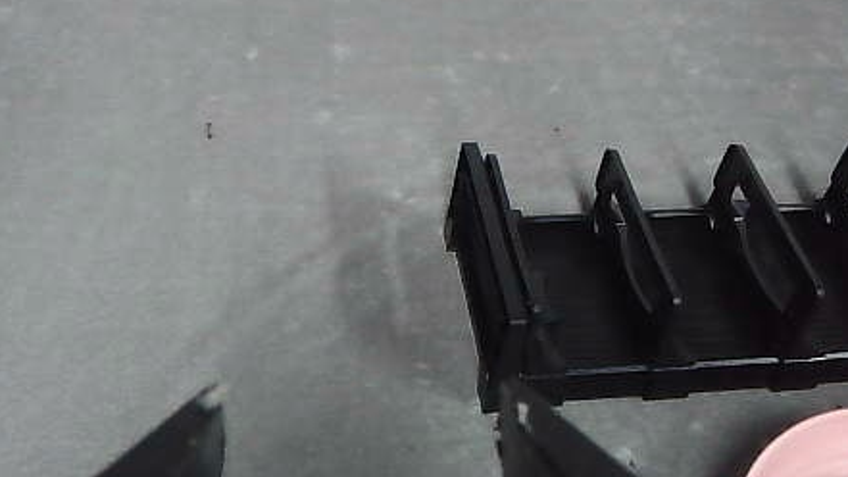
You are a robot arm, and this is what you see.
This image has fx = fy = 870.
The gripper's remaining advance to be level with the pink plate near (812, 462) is 240 mm.
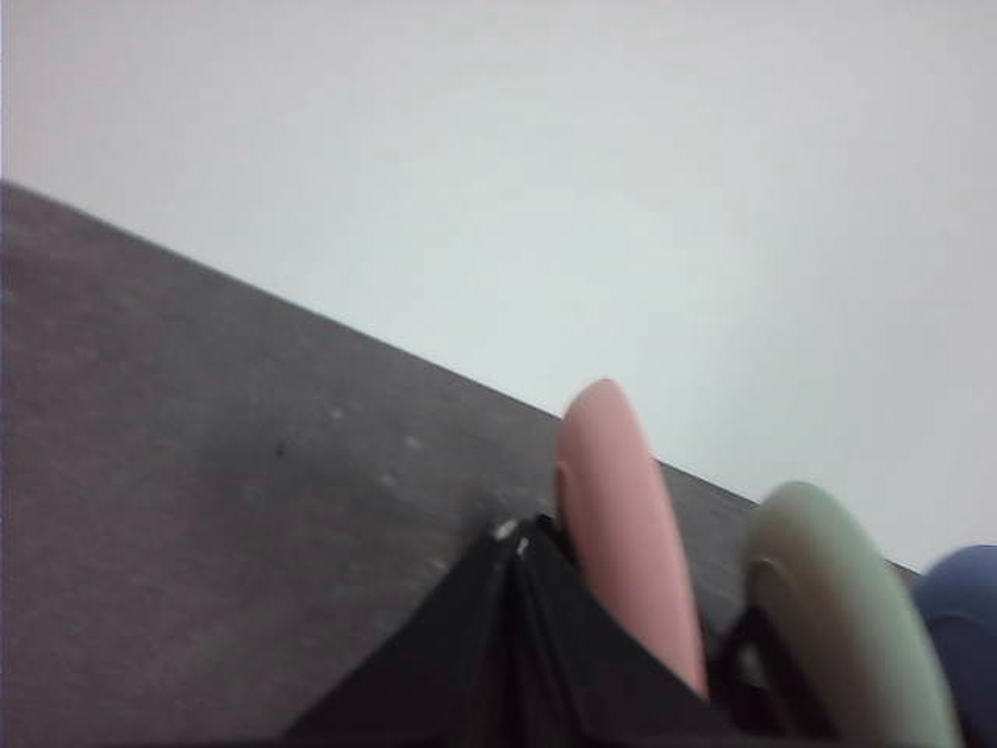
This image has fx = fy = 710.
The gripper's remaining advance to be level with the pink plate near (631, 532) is 146 mm.
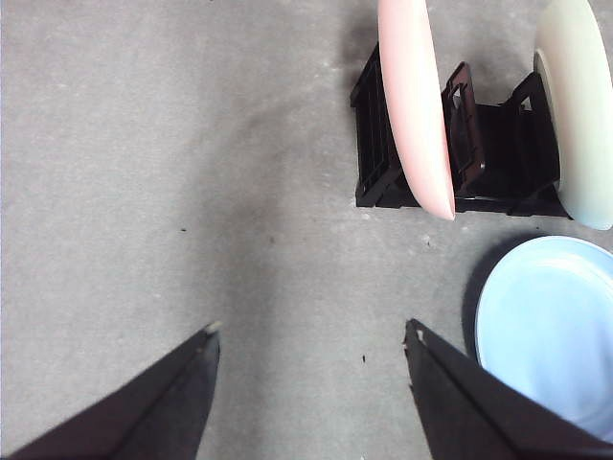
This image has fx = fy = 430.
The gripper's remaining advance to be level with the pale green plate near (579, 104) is 205 mm.
